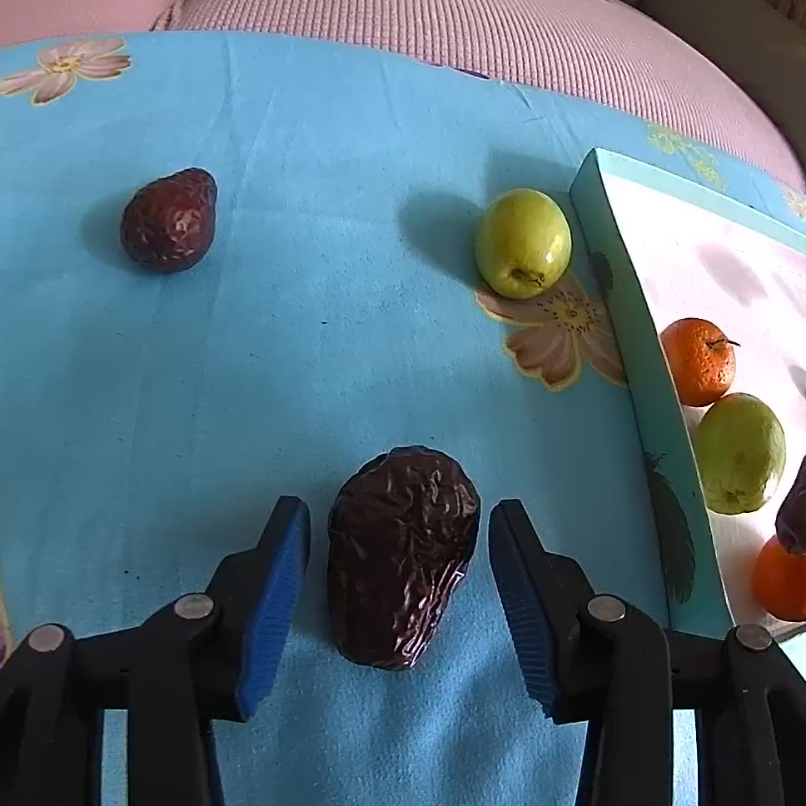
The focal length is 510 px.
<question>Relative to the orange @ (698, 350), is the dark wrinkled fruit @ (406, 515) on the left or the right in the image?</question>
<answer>left</answer>
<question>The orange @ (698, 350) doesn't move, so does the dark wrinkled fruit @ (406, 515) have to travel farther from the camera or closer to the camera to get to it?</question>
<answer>farther</answer>
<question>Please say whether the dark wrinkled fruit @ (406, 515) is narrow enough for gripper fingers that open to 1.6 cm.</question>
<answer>No</answer>
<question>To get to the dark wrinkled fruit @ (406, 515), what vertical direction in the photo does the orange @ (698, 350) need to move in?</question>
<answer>down</answer>
